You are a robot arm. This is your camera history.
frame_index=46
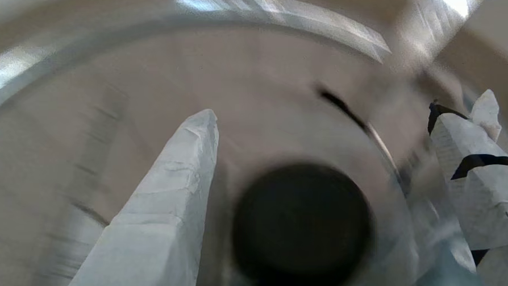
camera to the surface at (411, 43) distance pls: Around 175 millimetres.
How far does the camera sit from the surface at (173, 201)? Around 81 millimetres.
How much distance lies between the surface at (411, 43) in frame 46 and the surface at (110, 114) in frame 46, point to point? Around 148 millimetres.
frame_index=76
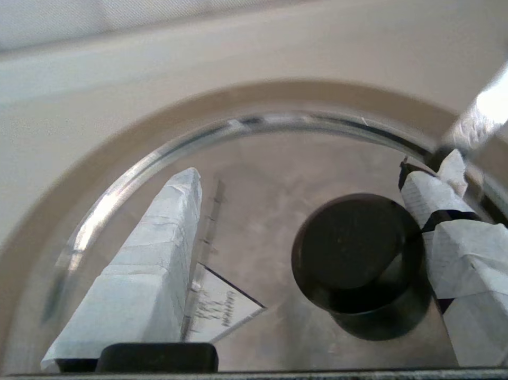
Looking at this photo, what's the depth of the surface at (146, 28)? Around 253 millimetres.
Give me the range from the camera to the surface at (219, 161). Around 209 millimetres.
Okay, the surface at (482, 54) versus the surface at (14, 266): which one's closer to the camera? The surface at (14, 266).
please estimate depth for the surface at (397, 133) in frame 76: Around 203 millimetres.
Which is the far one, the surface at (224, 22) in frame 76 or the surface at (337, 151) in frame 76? The surface at (224, 22) in frame 76.
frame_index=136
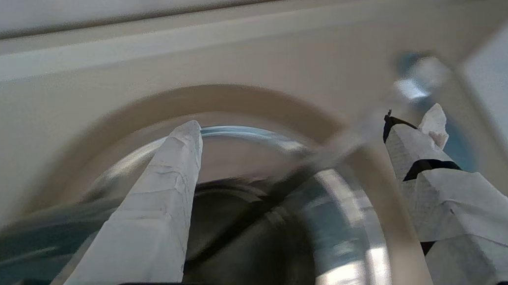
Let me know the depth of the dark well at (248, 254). Around 240 millimetres.
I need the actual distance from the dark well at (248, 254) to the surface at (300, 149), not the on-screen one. Around 95 millimetres.
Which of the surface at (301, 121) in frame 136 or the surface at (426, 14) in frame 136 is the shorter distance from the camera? The surface at (301, 121) in frame 136.
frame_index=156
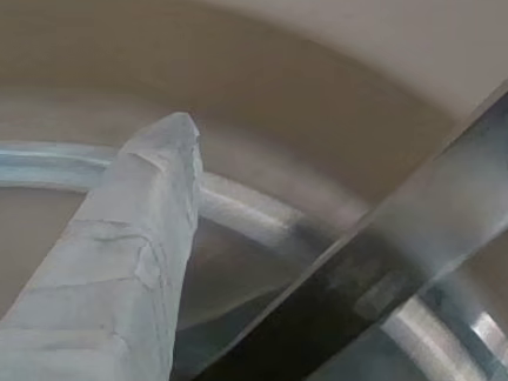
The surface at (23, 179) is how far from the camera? Around 160 millimetres.
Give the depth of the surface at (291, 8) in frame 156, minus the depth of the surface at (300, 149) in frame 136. -92 millimetres.
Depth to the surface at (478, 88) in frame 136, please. Around 307 millimetres.
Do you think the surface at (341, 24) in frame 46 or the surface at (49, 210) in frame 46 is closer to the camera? The surface at (49, 210) in frame 46.
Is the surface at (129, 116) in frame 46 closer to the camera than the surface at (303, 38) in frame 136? Yes.
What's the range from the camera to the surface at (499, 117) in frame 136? Around 294 millimetres.
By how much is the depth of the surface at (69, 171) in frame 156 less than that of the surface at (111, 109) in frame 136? 101 millimetres.
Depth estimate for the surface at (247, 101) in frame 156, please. Around 168 millimetres.
